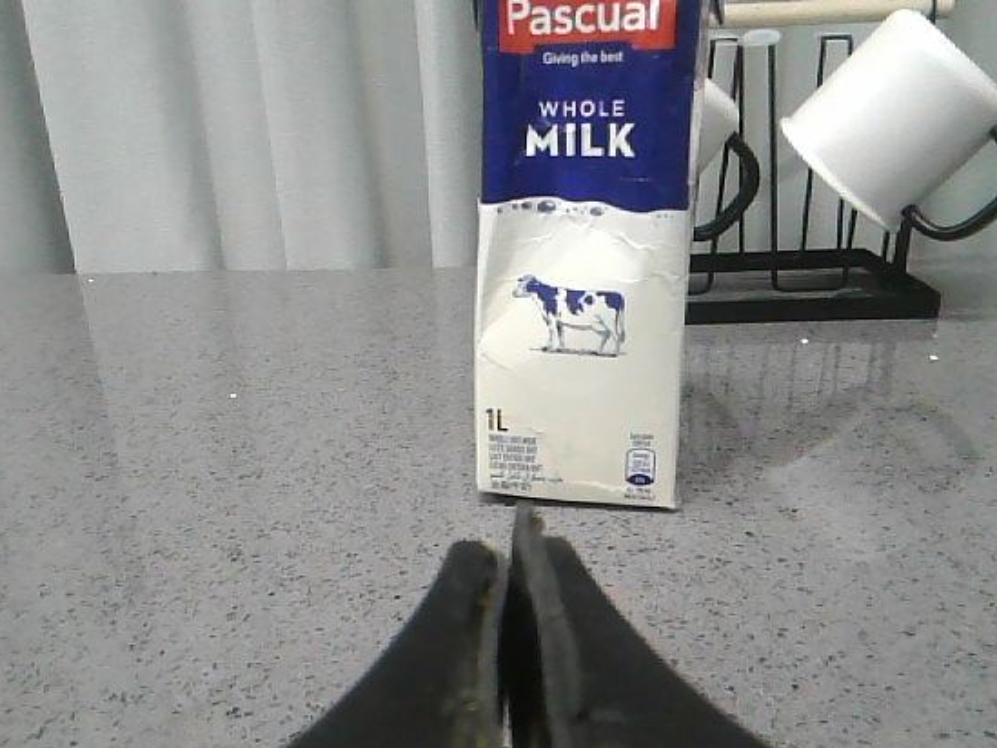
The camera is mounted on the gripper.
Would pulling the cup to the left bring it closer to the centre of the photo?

Yes.

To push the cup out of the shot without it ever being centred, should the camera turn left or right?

Left.

